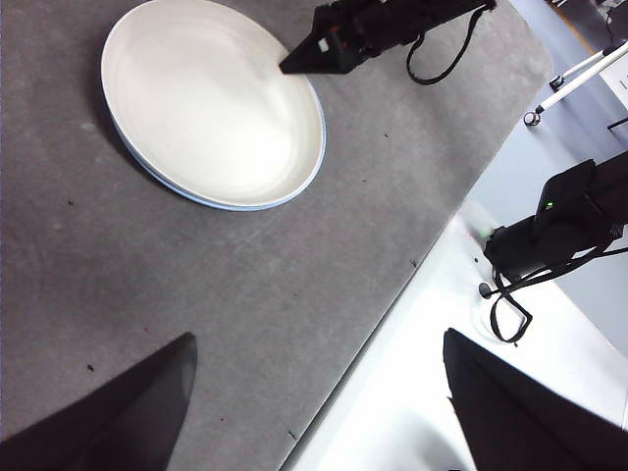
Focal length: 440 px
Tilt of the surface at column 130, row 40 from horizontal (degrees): 43
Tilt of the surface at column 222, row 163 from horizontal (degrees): 3
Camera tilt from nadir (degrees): 36
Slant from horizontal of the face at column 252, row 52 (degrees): 28
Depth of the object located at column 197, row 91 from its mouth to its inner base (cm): 2.0
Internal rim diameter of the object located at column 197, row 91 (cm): 20.4
